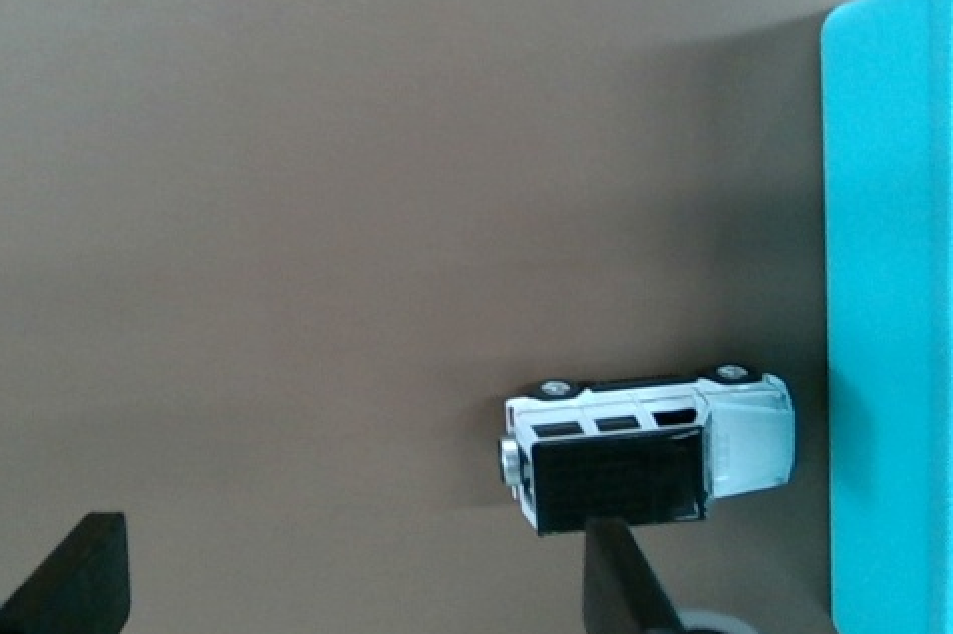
Is it false that the white jeep toy sits left of the photo's centre?
Yes.
Scanning the camera image from right to left, does the white jeep toy show up later than the gripper?
No.
